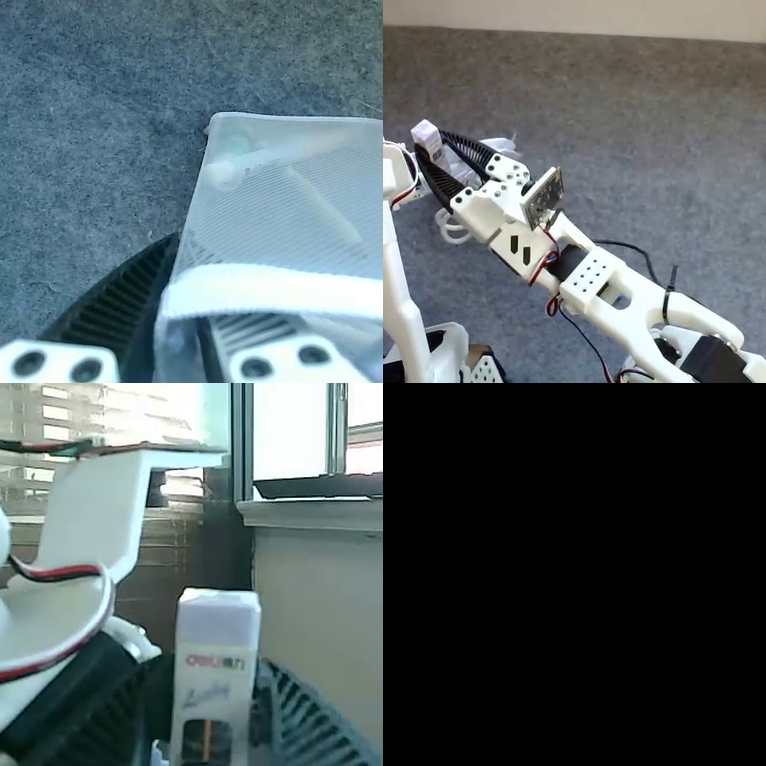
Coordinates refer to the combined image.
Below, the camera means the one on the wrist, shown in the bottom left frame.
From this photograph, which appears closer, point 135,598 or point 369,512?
point 369,512

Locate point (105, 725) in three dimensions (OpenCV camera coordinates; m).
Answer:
(-0.015, 0.027, 0.101)

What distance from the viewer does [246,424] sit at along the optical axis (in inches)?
27.72

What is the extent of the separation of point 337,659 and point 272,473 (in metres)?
0.279

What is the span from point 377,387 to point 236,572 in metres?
0.630

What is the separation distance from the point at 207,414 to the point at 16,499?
10.53 inches

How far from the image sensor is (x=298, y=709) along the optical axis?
0.106 meters

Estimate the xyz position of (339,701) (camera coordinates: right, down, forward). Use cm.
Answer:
(16.4, 14.1, 59.3)

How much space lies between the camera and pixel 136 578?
672 mm

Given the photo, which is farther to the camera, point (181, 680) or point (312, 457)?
point (312, 457)

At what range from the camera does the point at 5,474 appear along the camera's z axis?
595 mm

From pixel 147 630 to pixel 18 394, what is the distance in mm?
303

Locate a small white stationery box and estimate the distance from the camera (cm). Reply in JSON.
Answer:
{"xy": [214, 698], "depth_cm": 11.0}

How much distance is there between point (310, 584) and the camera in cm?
61.5

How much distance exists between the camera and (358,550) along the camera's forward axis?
1.798 feet

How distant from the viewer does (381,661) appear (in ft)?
1.760

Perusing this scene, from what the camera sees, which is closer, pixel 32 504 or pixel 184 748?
pixel 184 748

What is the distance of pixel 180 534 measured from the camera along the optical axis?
0.694 metres
